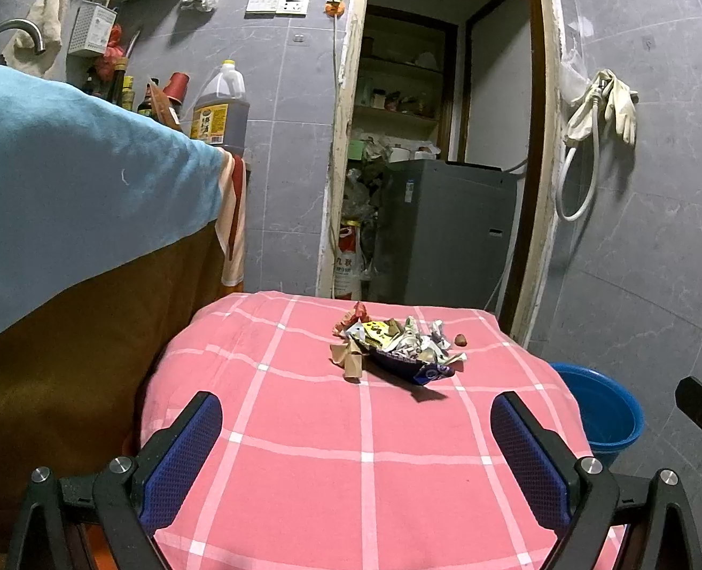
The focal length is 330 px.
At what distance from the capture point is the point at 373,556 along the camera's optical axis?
0.152 metres

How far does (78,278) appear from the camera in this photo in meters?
0.166

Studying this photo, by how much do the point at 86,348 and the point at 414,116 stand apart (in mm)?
2224

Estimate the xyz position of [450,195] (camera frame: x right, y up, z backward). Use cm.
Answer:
(40.1, 36.4, -125.2)

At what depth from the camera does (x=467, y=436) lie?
0.261 meters

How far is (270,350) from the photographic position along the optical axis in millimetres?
362

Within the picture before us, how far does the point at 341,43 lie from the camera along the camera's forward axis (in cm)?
72.1

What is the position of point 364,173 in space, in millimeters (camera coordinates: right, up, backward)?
(73, 628, -1770)

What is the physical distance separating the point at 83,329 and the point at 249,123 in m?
0.739

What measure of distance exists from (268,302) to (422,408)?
0.289 meters

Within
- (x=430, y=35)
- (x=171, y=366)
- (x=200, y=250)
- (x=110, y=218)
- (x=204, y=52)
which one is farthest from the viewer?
(x=430, y=35)

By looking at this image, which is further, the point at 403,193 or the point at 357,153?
the point at 357,153

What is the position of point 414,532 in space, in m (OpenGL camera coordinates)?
(0.042, -0.165, -0.170)

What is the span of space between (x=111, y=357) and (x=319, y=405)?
19.1cm

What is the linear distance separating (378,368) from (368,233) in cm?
155.6

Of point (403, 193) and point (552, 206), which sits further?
point (403, 193)

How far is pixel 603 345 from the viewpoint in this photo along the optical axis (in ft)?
2.564

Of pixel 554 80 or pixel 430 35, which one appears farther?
pixel 430 35

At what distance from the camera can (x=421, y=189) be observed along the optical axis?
1.221m

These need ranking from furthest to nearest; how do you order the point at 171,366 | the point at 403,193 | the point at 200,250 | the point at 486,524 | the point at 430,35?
the point at 430,35, the point at 403,193, the point at 200,250, the point at 171,366, the point at 486,524

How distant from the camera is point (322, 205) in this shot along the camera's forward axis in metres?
0.853

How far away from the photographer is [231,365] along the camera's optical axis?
311 mm

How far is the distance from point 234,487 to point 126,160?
0.257 m
